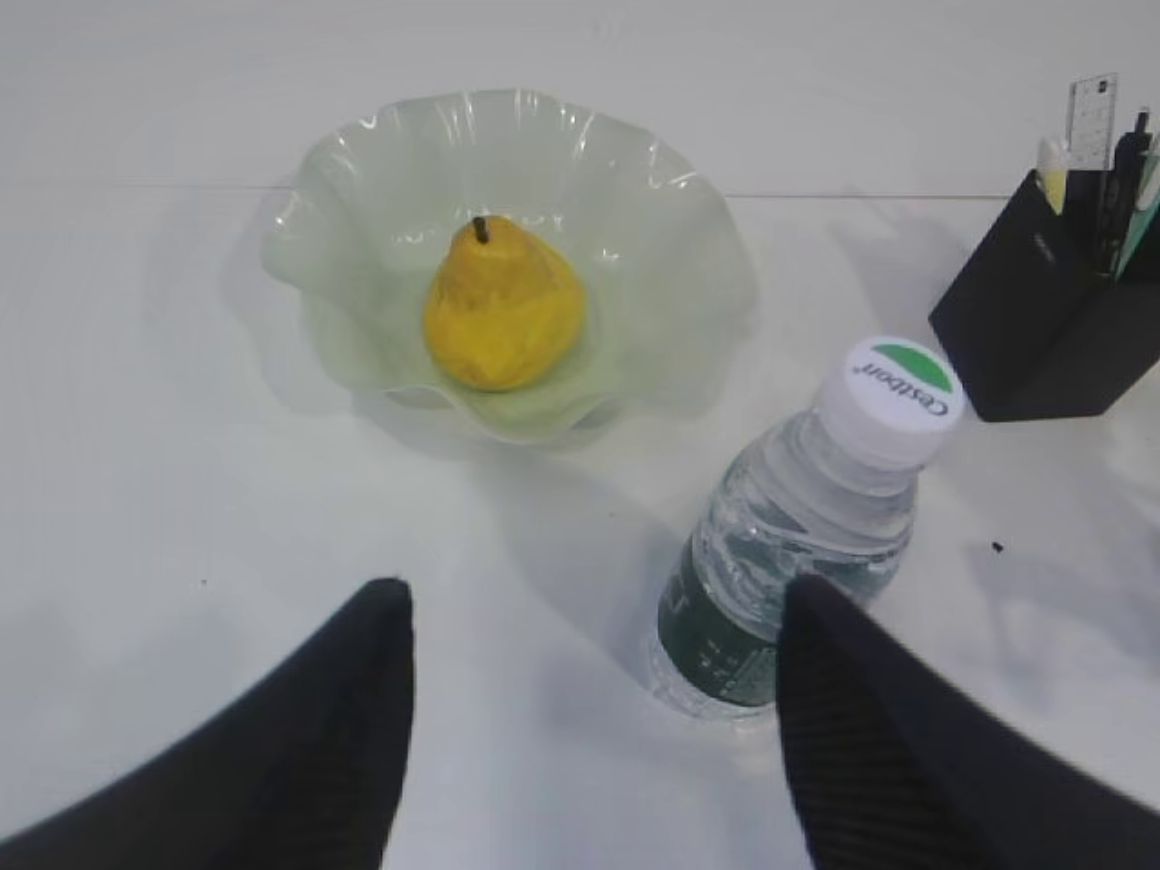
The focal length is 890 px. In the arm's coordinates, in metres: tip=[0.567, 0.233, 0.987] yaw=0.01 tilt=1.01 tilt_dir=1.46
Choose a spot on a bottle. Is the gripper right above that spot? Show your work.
Bottle: at (816, 499)
Where the gripper would land: below the picture
Error right in the picture: about 0.076 m
Error up in the picture: about 0.080 m
Picture right, in the arm's axes = (cos(yaw), sin(yaw)) = (cos(0.01), sin(0.01)) = (1.000, 0.010)
Picture up, in the arm's axes = (-sin(yaw), cos(yaw)) = (-0.010, 1.000)
Move = error right * picture right + error up * picture up = 0.076 * (1.000, 0.010) + 0.080 * (-0.010, 1.000) = (0.075, 0.081) m
New position = tip + move = (0.567, 0.233) + (0.075, 0.081) = (0.642, 0.314) m
Length of the move = sqrt(0.075^2 + 0.081^2) = 0.110 m
Lined up (within 0.02 m)? 0.110 >= 0.02, so no
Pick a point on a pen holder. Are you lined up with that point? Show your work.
Pen holder: at (1044, 336)
Where the gripper would land: below the picture
Error right in the picture: about 0.238 m
Error up in the picture: about 0.226 m
Picture right, in the arm's axes = (cos(yaw), sin(yaw)) = (cos(0.01), sin(0.01)) = (1.000, 0.010)
Picture up, in the arm's axes = (-sin(yaw), cos(yaw)) = (-0.010, 1.000)
Move = error right * picture right + error up * picture up = 0.238 * (1.000, 0.010) + 0.226 * (-0.010, 1.000) = (0.236, 0.228) m
New position = tip + move = (0.567, 0.233) + (0.236, 0.228) = (0.803, 0.461) m
Length of the move = sqrt(0.236^2 + 0.228^2) = 0.328 m
Lined up (within 0.02 m)? 0.328 >= 0.02, so no
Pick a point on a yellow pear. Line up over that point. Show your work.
Yellow pear: at (504, 309)
Where the gripper would land: below the picture
Error right in the picture: about -0.006 m
Error up in the picture: about 0.209 m
Picture right, in the arm's axes = (cos(yaw), sin(yaw)) = (cos(0.01), sin(0.01)) = (1.000, 0.010)
Picture up, in the arm's axes = (-sin(yaw), cos(yaw)) = (-0.010, 1.000)
Move = error right * picture right + error up * picture up = -0.006 * (1.000, 0.010) + 0.209 * (-0.010, 1.000) = (-0.008, 0.209) m
New position = tip + move = (0.567, 0.233) + (-0.008, 0.209) = (0.559, 0.442) m
Length of the move = sqrt((-0.008)^2 + 0.209^2) = 0.209 m
Lined up already (within 0.02 m)? 0.209 >= 0.02, so no
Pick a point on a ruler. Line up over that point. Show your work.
Ruler: at (1093, 95)
Where the gripper would land: below the picture
Error right in the picture: about 0.245 m
Error up in the picture: about 0.310 m
Picture right, in the arm's axes = (cos(yaw), sin(yaw)) = (cos(0.01), sin(0.01)) = (1.000, 0.010)
Picture up, in the arm's axes = (-sin(yaw), cos(yaw)) = (-0.010, 1.000)
Move = error right * picture right + error up * picture up = 0.245 * (1.000, 0.010) + 0.310 * (-0.010, 1.000) = (0.242, 0.312) m
New position = tip + move = (0.567, 0.233) + (0.242, 0.312) = (0.809, 0.545) m
Length of the move = sqrt(0.242^2 + 0.312^2) = 0.395 m
Lined up already (within 0.02 m)? 0.395 >= 0.02, so no
